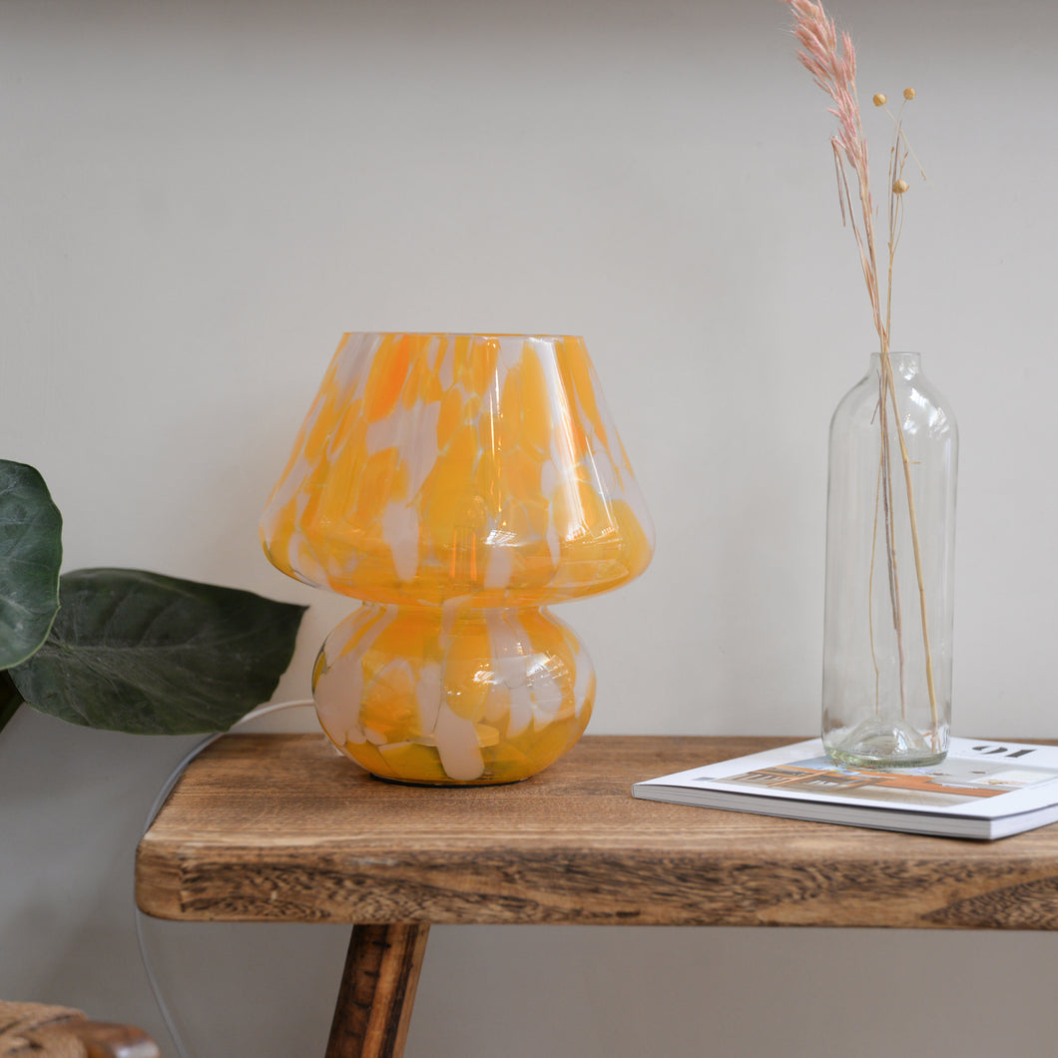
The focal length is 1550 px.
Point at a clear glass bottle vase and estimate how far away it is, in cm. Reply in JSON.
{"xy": [888, 568], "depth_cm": 92.5}
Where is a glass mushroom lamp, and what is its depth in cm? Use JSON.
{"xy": [458, 546], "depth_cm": 83.2}
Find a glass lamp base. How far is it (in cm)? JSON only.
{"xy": [453, 692], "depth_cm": 85.7}
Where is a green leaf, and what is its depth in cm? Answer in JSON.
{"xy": [158, 654], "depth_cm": 96.9}
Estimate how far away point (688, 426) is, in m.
1.058
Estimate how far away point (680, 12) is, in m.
1.040
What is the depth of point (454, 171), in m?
1.045
